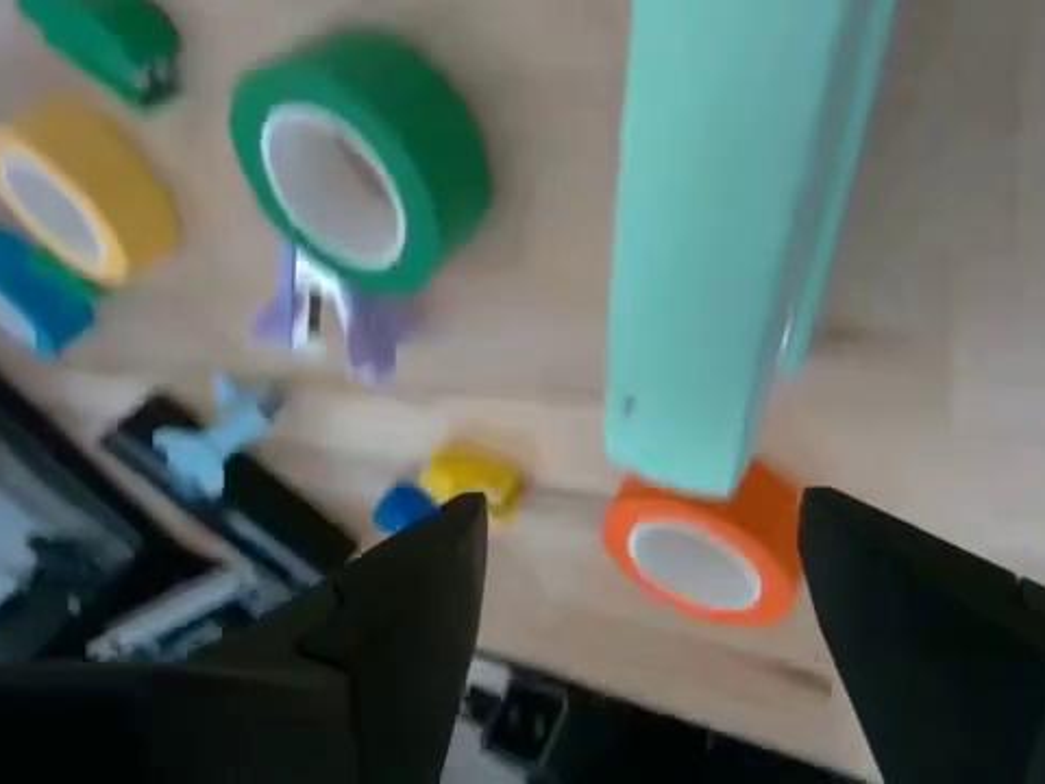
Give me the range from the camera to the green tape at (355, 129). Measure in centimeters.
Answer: 15.7 cm
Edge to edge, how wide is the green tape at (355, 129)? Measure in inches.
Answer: 2.3 in
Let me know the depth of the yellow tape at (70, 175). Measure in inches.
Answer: 9.1 in
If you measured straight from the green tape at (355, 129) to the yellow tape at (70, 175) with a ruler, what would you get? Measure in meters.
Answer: 0.140 m
